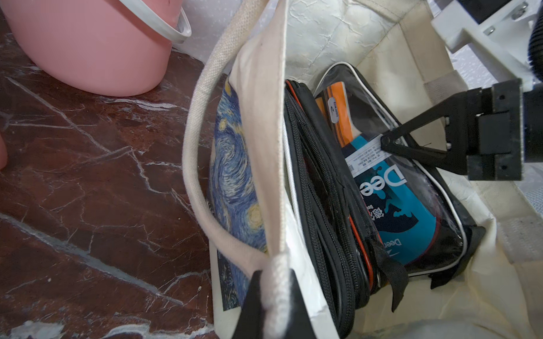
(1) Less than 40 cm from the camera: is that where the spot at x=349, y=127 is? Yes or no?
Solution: Yes.
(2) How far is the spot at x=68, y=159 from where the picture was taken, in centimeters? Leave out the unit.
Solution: 23.1
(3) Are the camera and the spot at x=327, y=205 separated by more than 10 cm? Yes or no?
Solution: Yes.
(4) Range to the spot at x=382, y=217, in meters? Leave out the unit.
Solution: 0.222
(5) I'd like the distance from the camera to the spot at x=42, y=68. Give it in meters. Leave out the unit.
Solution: 0.250
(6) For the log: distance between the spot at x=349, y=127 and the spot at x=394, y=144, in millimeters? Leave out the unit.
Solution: 56
